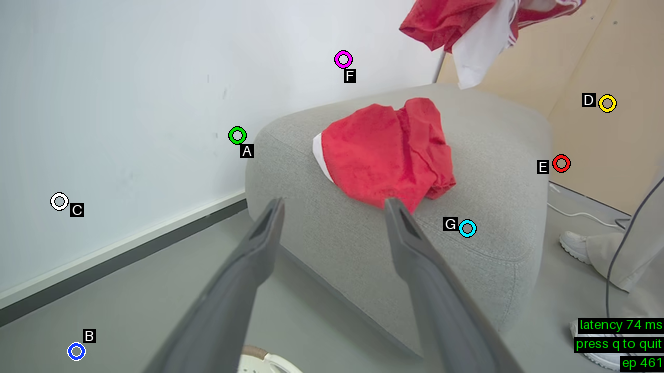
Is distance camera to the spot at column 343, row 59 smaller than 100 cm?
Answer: yep
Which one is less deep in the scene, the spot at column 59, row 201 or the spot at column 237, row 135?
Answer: spot at column 59, row 201
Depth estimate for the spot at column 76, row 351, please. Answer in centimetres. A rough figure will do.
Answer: 40
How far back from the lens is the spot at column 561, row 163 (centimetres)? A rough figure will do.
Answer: 132
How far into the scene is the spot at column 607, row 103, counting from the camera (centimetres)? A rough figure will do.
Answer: 110
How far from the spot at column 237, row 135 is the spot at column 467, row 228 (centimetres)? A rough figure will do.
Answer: 55
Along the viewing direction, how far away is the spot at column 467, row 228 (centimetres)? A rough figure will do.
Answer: 35
